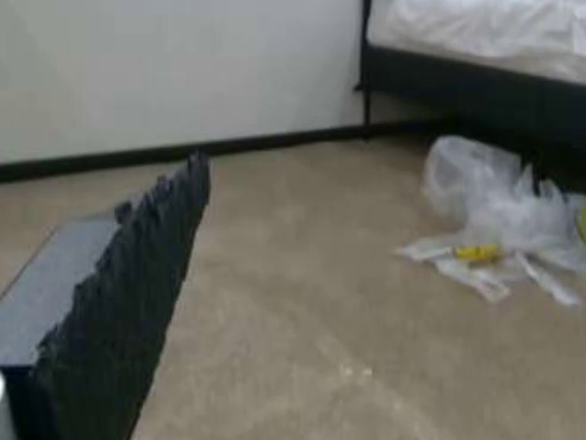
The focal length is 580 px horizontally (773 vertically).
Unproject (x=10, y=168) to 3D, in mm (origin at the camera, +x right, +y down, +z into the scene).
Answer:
(-853, -123, 1966)

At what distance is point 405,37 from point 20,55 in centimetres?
135.0

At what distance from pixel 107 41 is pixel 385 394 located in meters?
1.467

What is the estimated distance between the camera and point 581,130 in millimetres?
1672

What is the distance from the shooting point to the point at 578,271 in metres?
1.358

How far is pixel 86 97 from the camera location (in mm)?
2040

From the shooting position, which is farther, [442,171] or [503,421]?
[442,171]

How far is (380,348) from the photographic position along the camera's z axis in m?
1.107

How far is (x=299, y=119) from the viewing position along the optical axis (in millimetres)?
2466

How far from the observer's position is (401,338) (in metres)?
1.138

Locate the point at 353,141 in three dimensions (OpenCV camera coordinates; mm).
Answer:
(276, -265, 2585)

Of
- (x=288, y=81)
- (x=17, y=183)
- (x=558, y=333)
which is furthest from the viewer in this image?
(x=288, y=81)

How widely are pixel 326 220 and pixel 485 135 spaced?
0.824 m

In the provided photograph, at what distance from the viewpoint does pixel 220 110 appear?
227.9 cm

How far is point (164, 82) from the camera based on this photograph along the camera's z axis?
216.2 cm

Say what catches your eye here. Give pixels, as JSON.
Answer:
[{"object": "clear plastic bags", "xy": [513, 217]}]

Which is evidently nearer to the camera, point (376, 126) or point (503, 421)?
point (503, 421)

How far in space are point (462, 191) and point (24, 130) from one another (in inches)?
53.52
